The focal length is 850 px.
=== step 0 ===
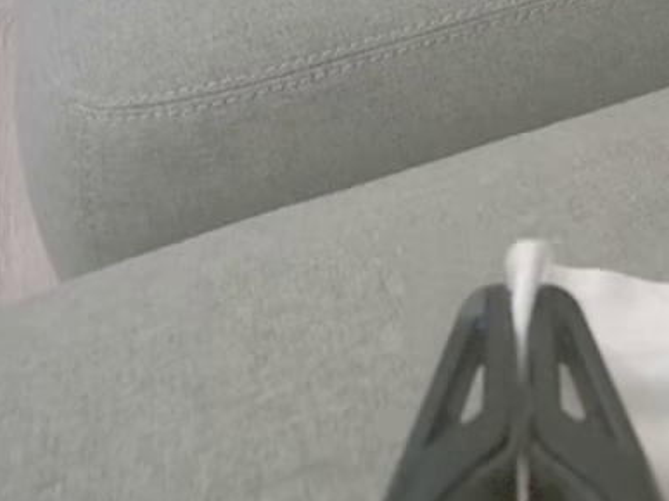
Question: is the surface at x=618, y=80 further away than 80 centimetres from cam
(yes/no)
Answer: no

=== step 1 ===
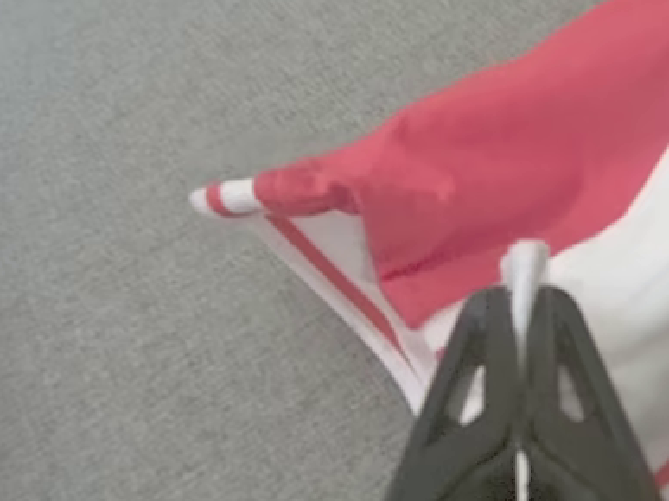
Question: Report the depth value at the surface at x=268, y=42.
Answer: approximately 28.6 centimetres

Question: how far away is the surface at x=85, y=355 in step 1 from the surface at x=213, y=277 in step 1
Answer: approximately 3.7 centimetres

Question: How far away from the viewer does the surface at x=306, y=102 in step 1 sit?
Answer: approximately 26.1 centimetres

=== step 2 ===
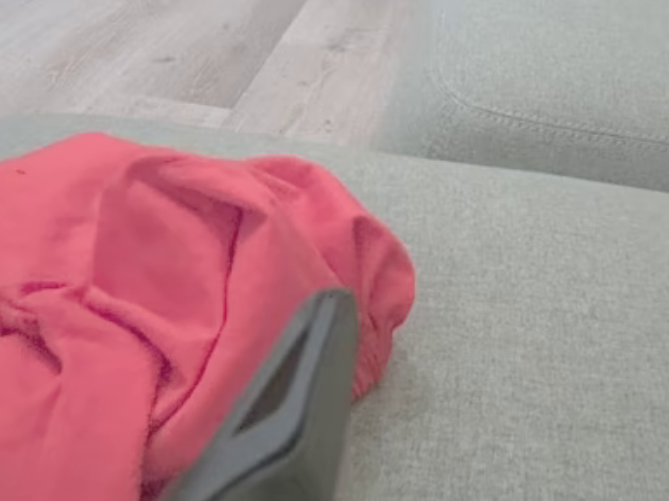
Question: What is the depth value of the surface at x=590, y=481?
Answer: approximately 25.0 centimetres

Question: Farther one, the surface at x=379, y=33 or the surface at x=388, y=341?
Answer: the surface at x=379, y=33

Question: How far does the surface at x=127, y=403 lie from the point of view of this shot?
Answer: approximately 21.6 centimetres

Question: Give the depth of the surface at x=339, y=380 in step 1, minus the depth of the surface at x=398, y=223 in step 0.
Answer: -5.1 centimetres

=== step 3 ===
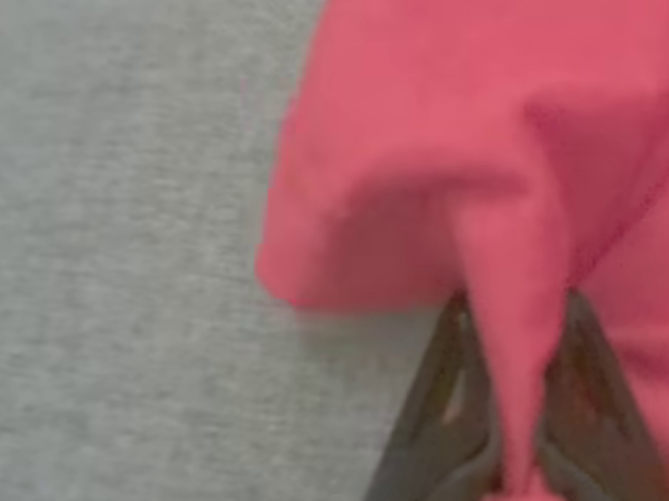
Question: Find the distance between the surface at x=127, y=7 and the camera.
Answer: approximately 14.1 centimetres

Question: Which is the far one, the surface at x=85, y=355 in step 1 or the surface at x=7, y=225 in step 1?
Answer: the surface at x=7, y=225 in step 1

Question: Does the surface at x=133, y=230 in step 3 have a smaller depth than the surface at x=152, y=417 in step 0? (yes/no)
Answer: yes

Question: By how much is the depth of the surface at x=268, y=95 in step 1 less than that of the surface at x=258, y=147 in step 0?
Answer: 11.7 centimetres

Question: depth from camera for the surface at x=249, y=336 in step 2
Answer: approximately 22.0 centimetres

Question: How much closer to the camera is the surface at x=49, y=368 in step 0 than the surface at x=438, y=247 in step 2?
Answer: 12.2 centimetres

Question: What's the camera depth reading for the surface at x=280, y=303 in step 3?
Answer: approximately 11.6 centimetres

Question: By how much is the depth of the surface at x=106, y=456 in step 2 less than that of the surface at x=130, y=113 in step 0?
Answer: 18.4 centimetres

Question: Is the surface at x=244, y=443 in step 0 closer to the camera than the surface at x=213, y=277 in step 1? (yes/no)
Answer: yes

